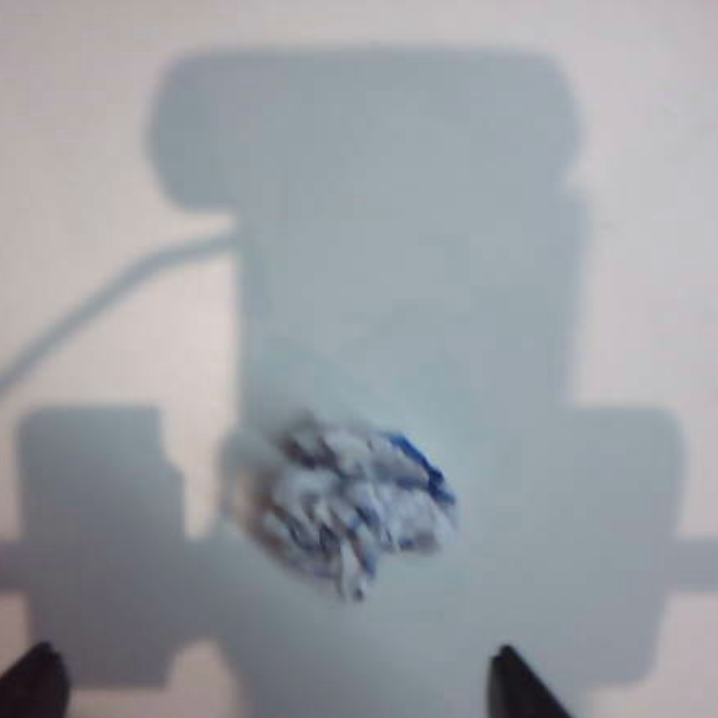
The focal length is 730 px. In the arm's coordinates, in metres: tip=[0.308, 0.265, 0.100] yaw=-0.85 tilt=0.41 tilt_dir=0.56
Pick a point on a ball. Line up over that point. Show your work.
Ball: pixel (350, 501)
Where the gripper would land: (291, 528)
Offset right in the picture ≈ 0.012 m
Offset up in the picture ≈ 0.005 m
Picture right, in the arm's axes = (cos(yaw), sin(yaw)) = (cos(-0.85), sin(-0.85)) = (0.660, -0.751)
Picture up, in the arm's axes = (-sin(yaw), cos(yaw)) = (0.751, 0.660)
Move = offset right × picture right + offset up × picture up = 0.012 × (0.660, -0.751) + 0.005 × (0.751, 0.660) = (0.012, -0.006) m
Target = tip + move = (0.308, 0.265) + (0.012, -0.006) = (0.320, 0.259) m
Distance to move = √(0.012² + (-0.006)²) = 0.013 m
Lined up already (within 0.02 m)? 0.013 < 0.02, so yes
